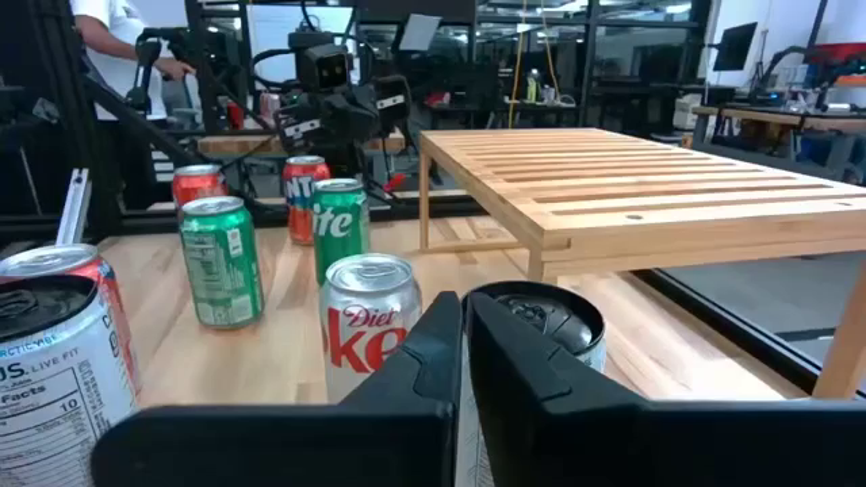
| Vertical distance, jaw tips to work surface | 20.5 centimeters |
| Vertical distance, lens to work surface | 26.3 centimeters |
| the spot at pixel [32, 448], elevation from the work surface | 8.5 centimeters |
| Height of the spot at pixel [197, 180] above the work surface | 12.4 centimeters |
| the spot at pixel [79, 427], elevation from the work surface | 8.7 centimeters |
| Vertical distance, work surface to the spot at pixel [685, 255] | 16.1 centimeters |
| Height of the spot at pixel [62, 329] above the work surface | 13.8 centimeters |
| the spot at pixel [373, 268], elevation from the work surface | 14.3 centimeters |
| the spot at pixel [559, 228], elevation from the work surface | 18.1 centimeters |
